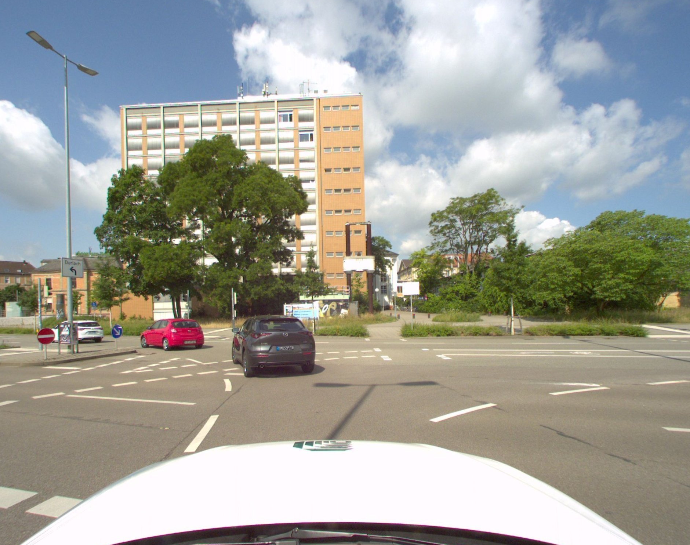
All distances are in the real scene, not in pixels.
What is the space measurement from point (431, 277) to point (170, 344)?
1918 inches

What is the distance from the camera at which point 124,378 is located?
8.41m

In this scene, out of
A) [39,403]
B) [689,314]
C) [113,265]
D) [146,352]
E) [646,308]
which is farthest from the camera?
[113,265]

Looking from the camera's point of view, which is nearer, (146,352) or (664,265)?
(146,352)

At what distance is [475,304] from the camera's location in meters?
51.7

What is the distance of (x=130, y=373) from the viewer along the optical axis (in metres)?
9.17

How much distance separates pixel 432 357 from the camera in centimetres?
1205

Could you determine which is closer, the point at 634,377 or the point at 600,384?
the point at 600,384

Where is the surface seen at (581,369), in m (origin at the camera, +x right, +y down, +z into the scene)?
(5.86, 2.41, 9.21)

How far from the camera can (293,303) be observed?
37.0 meters

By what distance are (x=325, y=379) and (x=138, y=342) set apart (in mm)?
18246

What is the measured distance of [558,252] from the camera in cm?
2797

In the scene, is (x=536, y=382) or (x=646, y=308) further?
(x=646, y=308)

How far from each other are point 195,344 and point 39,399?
30.9 ft

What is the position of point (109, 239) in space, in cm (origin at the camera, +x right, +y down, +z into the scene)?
(-2369, -323, 3442)

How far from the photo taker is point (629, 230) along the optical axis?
25.5m

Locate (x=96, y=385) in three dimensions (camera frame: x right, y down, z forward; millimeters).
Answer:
(-5725, 2547, 7543)

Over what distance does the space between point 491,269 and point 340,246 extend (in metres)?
41.8

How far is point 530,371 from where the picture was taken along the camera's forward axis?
29.3 ft

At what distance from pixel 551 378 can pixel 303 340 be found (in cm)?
558

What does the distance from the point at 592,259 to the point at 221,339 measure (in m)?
26.2

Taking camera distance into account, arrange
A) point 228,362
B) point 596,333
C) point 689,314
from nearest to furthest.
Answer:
point 228,362, point 596,333, point 689,314

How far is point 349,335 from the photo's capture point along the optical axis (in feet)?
73.5
